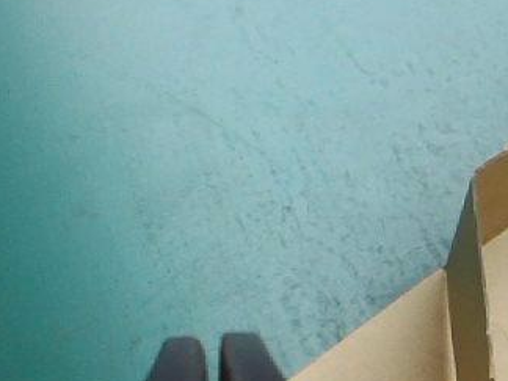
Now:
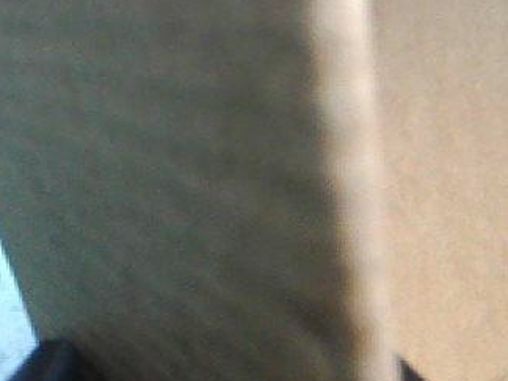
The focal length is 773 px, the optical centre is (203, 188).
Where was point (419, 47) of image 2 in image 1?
out of view
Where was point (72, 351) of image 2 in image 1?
on the gripper
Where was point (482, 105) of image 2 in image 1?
out of view
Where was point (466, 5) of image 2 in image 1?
out of view
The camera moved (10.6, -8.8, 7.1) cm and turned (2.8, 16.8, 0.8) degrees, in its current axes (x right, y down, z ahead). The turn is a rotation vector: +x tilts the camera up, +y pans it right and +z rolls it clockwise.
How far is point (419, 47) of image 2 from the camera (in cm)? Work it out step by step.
Match in image 1: out of view, so can't triangulate
Estimated depth ≈ 19.4 cm
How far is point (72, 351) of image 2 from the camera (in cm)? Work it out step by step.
Match in image 1: it moves with the camera, so can't triangulate
Estimated depth ≈ 11.2 cm
